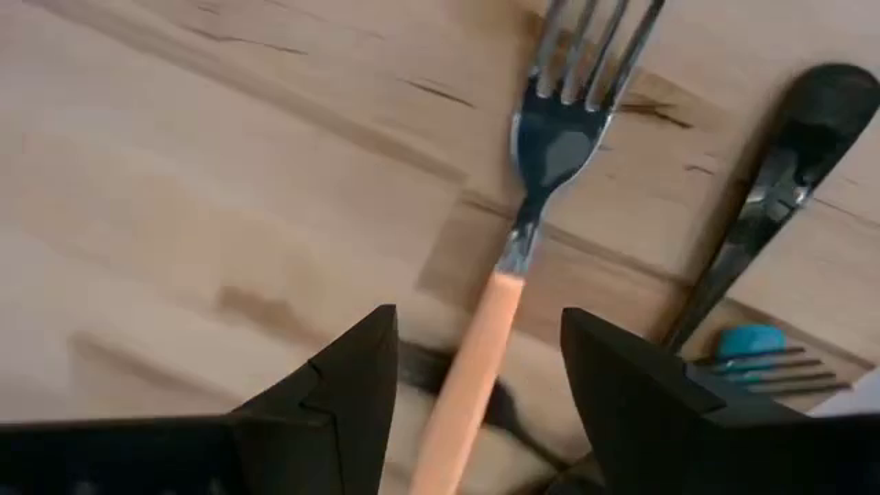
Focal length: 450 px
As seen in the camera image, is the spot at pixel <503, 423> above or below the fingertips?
Below.

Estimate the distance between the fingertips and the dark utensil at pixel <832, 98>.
~9.7cm.

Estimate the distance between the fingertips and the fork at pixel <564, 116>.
~5.7cm.

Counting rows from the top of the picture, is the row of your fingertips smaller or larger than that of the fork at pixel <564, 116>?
Larger.

